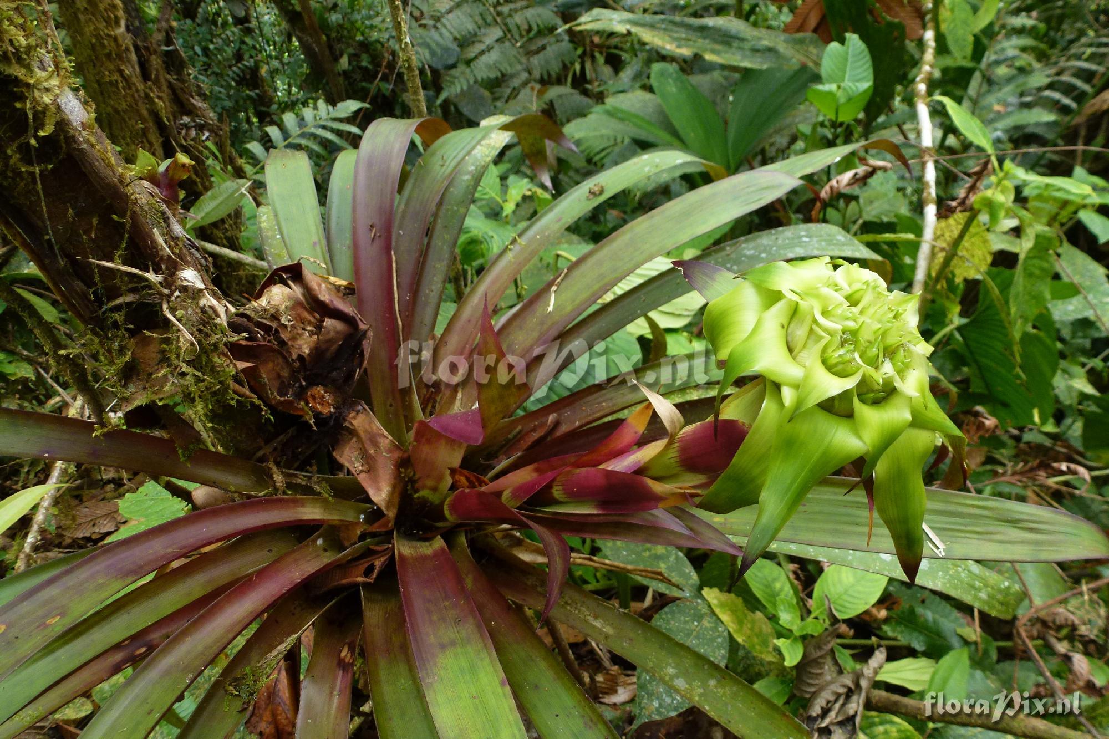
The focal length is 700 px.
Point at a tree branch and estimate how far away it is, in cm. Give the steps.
Position in the image: (968, 719)
Edge pixels: (866, 701), (1083, 737)
Span in the image = √((1083 − 866)² + (737 − 701)²) = 220 px
Physical span ≈ 14.6 cm
Depth = focal length × physical span ÷ span in the image = 700 × 14.6 ÷ 220 = 46.5 cm
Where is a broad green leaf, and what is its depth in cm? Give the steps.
Position in the image: (654, 656)
Edge pixels: (494, 562), (800, 738)
Span in the image = √((800 − 494)² + (738 − 562)²) = 353 px
Physical span ≈ 18.9 cm
Depth = focal length × physical span ÷ span in the image = 700 × 18.9 ÷ 353 = 37.5 cm
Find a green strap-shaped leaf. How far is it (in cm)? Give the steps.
Position in the image: (718, 256)
Edge pixels: (539, 380), (842, 230)
Span in the image = √((842 − 539)² + (380 − 230)²) = 338 px
Physical span ≈ 23.4 cm
Depth = focal length × physical span ÷ span in the image = 700 × 23.4 ÷ 338 = 48.5 cm
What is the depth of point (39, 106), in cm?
30.1
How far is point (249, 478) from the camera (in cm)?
40.4
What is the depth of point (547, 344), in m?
0.458
